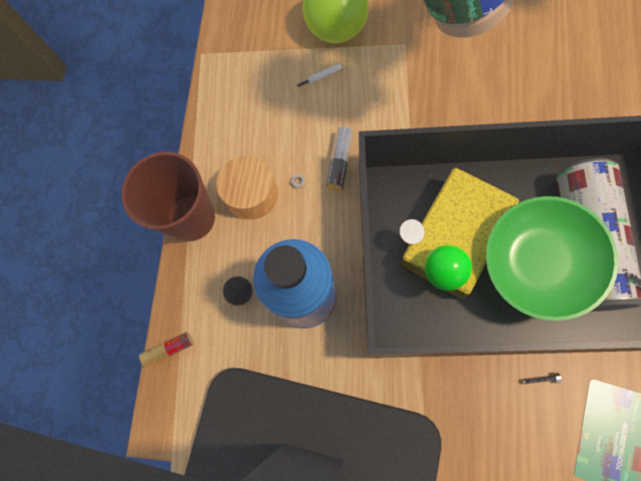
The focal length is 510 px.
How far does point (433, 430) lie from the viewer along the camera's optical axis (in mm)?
452

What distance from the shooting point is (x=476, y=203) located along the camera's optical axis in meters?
0.473

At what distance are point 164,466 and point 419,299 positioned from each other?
41.07 inches

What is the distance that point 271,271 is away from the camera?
1.196 ft

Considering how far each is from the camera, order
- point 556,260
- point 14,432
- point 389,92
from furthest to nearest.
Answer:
point 389,92 → point 556,260 → point 14,432

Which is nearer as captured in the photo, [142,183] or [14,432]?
[14,432]

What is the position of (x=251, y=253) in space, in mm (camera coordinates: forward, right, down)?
(519, -71, 14)

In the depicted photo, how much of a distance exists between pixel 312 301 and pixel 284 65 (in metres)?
0.308

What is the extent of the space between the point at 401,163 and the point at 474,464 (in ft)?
0.963

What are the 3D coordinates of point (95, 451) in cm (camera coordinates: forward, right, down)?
(38.0, -16.8, 15.8)

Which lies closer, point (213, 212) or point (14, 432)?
point (14, 432)

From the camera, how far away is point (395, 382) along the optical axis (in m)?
0.475

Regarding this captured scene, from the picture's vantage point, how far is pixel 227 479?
17.89 inches

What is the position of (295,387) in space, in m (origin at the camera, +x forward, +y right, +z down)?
(0.471, -0.023, 0.137)

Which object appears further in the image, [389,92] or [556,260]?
[389,92]

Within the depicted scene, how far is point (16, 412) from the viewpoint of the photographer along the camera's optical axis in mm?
1326

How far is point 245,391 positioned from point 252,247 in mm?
142

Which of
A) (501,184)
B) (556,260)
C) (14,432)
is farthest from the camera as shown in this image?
(501,184)

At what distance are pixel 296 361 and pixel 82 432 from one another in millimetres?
1071

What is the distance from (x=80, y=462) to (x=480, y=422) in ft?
1.084

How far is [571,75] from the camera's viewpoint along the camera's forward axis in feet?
1.790

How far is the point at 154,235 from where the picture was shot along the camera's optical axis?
142.7 cm

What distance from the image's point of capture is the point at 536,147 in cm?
49.5
